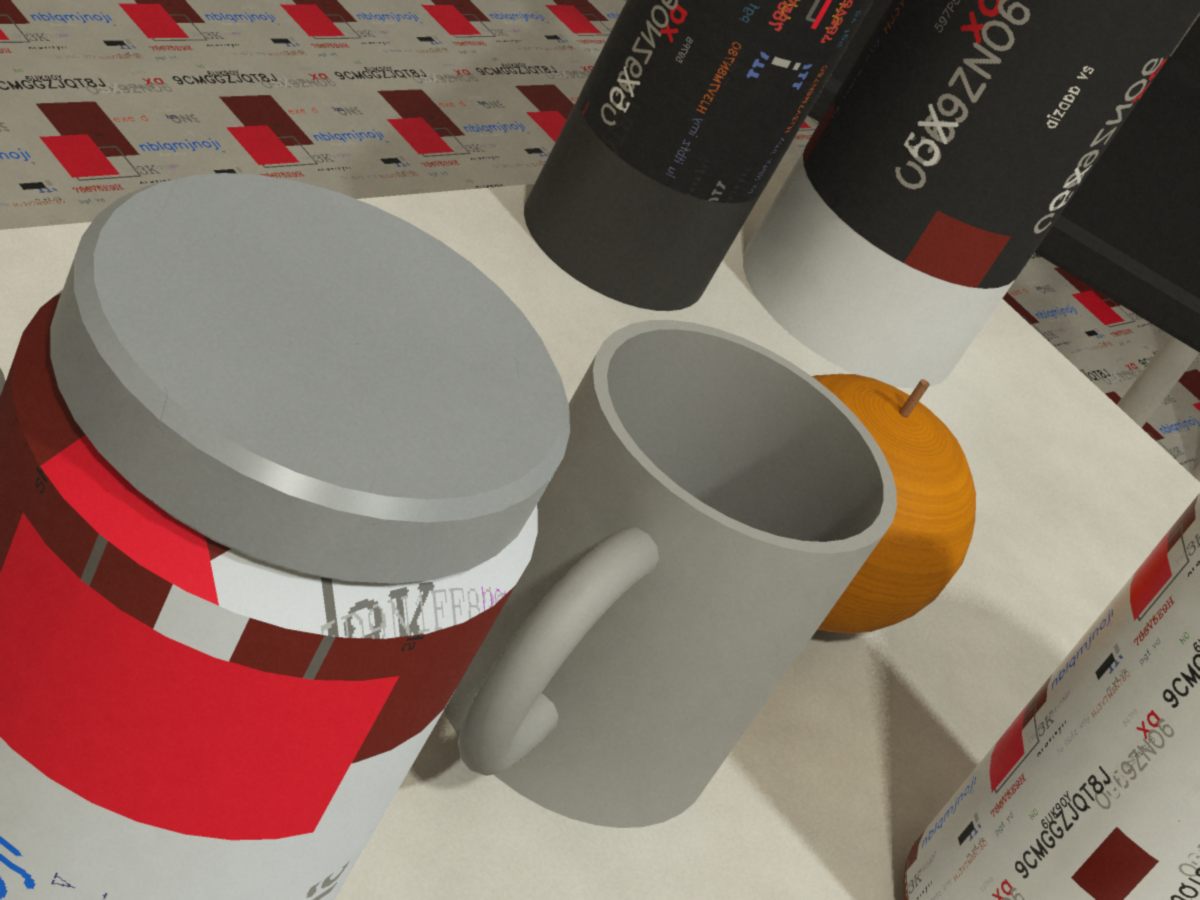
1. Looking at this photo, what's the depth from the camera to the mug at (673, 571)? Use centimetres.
~38.5 centimeters.
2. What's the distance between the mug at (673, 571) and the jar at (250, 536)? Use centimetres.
~14.7 centimeters.
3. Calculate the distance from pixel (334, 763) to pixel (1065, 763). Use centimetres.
~18.2 centimeters.
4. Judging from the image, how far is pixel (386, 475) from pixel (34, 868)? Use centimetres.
~8.2 centimeters.
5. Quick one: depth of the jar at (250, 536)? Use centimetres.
~24.9 centimeters.
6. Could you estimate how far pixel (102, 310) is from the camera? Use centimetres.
~25.3 centimeters.
